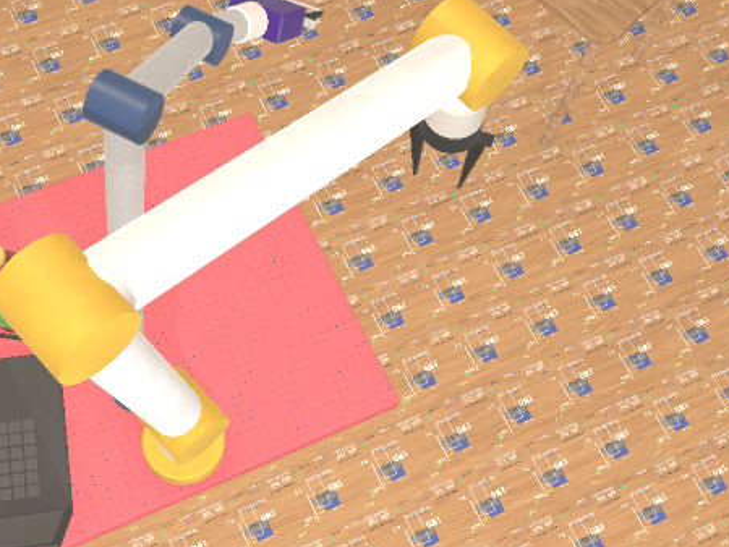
Estimate the true distance between pixel column 151, row 440 and pixel column 438, row 453. Tell me briefly.
Roughly 3.6 feet in a straight line.
Estimate the true distance between pixel column 634, row 518 and pixel column 457, row 93. Tell me briefly.
Roughly 5.2 feet in a straight line.
Estimate the true distance between pixel column 70, row 154 and pixel column 459, row 452. Tell me briefly.
Roughly 3.8 feet in a straight line.
What is the depth value of pixel column 634, row 518? Tell me briefly.
Close to 8.3 feet.
Which is nearest the camera out of pixel column 151, row 440 and pixel column 457, row 93? Answer in a sentence.
Pixel column 457, row 93 sits closer.
From this vantage point, how far off is pixel column 360, row 502? Tell me briefly.
Approximately 8.1 feet.
Say whether pixel column 459, row 452 is located less than 5.4 feet from the camera that shot this.
Nope.
